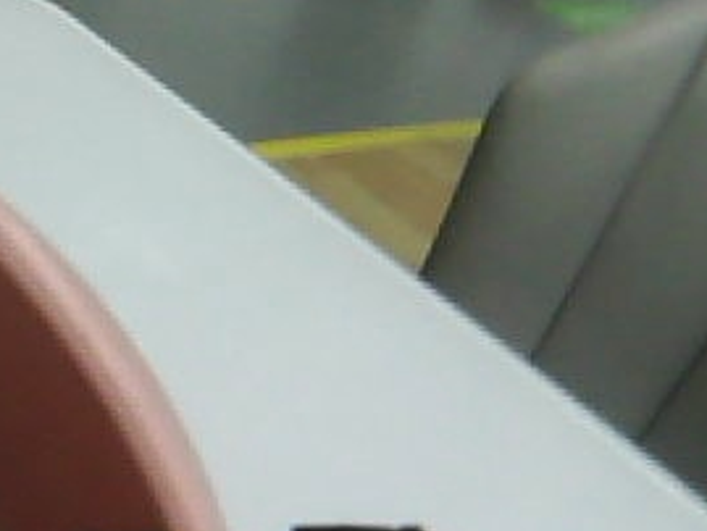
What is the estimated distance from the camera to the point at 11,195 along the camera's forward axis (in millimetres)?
614

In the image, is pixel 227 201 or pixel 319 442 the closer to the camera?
pixel 319 442

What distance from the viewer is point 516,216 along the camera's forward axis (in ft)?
3.583

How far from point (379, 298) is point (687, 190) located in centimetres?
50.0

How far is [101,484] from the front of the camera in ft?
0.420

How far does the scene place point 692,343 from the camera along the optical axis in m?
1.112

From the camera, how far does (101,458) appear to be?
12.5 cm

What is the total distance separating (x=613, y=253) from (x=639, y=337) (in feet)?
0.244

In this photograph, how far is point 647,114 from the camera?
1.086 meters

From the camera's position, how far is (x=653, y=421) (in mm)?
1133

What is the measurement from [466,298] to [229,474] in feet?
2.096

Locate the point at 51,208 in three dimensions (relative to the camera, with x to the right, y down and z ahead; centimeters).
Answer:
(-14.6, -2.8, 61.6)

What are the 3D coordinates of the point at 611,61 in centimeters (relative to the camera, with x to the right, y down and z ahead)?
(20.4, -16.3, 106.8)

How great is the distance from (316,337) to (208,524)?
522 millimetres

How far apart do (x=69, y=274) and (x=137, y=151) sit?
2.024 feet

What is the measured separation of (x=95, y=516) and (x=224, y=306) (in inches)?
18.75

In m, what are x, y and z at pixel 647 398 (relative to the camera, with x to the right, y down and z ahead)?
(0.247, 0.112, 1.128)

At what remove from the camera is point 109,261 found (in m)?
0.597

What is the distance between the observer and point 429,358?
0.641 metres
